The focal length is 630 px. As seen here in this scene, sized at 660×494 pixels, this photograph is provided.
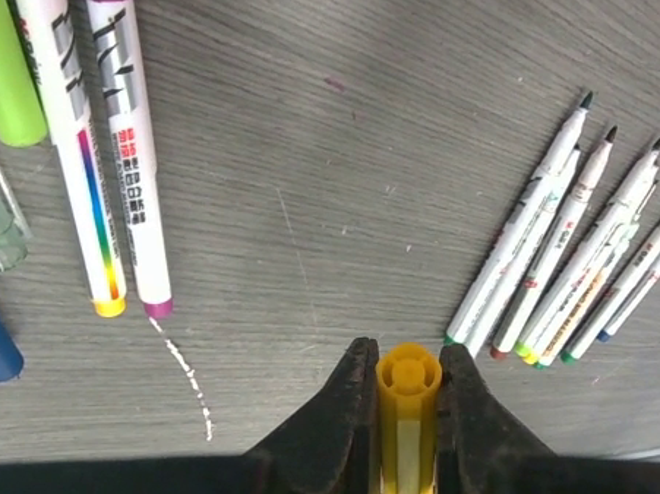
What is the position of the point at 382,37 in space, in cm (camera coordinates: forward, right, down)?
(19.5, 1.7, -6.4)

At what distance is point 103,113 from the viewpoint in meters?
0.175

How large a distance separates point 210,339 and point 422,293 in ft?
0.310

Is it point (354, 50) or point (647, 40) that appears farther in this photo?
point (647, 40)

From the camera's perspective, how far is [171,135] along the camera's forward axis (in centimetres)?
18.6

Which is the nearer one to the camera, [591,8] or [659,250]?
[591,8]

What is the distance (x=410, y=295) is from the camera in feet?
0.907

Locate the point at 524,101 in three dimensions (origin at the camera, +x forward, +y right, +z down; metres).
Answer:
(0.236, 0.074, -0.055)

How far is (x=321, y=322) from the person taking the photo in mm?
261

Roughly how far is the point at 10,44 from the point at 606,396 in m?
0.447

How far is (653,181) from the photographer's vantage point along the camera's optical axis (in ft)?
0.996

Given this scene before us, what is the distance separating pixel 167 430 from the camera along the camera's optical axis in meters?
0.261

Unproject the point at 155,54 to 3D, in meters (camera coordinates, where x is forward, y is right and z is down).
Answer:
(0.172, -0.044, -0.049)

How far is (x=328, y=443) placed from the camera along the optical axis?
3.28 inches

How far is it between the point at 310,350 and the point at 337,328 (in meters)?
0.014

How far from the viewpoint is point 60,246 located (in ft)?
0.633

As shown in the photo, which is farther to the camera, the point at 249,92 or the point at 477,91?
the point at 477,91

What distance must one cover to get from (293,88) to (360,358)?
0.098 metres

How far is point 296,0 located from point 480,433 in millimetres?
135

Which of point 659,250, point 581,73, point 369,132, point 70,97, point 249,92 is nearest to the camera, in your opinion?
point 70,97

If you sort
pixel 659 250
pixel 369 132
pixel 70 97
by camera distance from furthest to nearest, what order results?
pixel 659 250 → pixel 369 132 → pixel 70 97

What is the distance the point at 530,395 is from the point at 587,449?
165 millimetres

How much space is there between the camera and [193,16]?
0.170 metres
